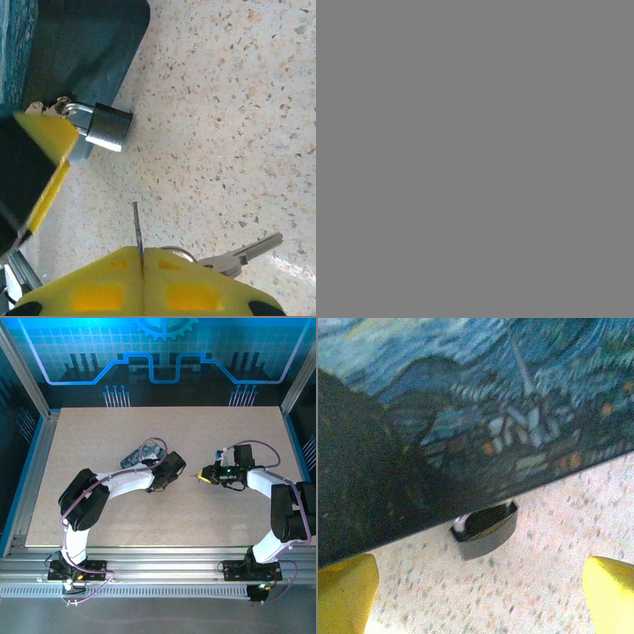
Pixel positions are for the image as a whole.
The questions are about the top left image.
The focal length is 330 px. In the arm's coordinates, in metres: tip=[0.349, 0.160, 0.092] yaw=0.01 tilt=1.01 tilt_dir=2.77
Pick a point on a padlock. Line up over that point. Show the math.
Padlock: pixel (106, 128)
Where the gripper would land: (308, 207)
Gap right in the image ≈ -0.135 m
Gap up in the image ≈ 0.024 m
Image right, in the arm's axes = (cos(yaw), sin(yaw)) = (cos(0.01), sin(0.01)) = (1.000, 0.010)
Image up, in the arm's axes = (-sin(yaw), cos(yaw)) = (-0.010, 1.000)
Move = gap right · image right + gap up · image up = -0.135 · (1.000, 0.010) + 0.024 · (-0.010, 1.000) = (-0.135, 0.023) m
Target = tip + move = (0.349, 0.160) + (-0.135, 0.023) = (0.214, 0.183) m
Length of the move = √((-0.135)² + 0.023²) = 0.137 m
Lined up before the move (within 0.02 m)? 0.137 ≥ 0.02, so no
